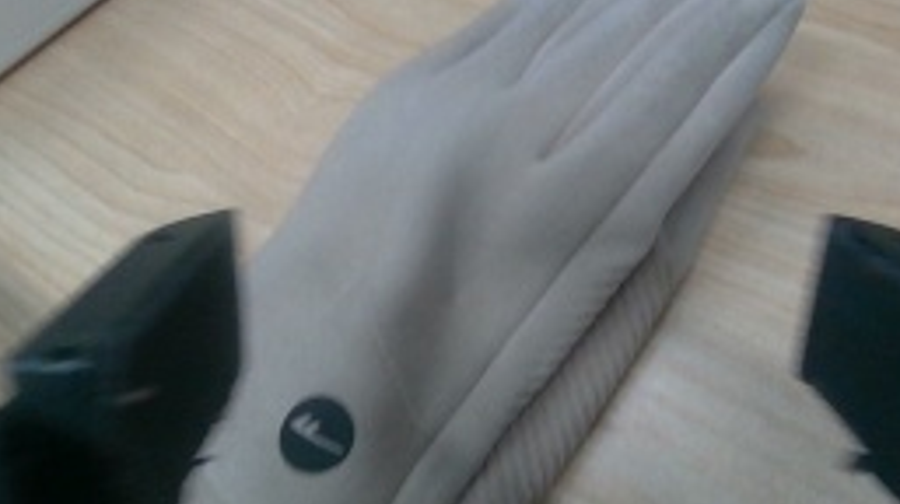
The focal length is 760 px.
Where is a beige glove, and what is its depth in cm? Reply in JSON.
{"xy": [506, 173], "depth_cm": 17.0}
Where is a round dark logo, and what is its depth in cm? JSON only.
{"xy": [316, 435], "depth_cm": 14.5}
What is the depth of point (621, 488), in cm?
16.1
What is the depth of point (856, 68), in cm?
21.9
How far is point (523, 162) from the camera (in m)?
0.170
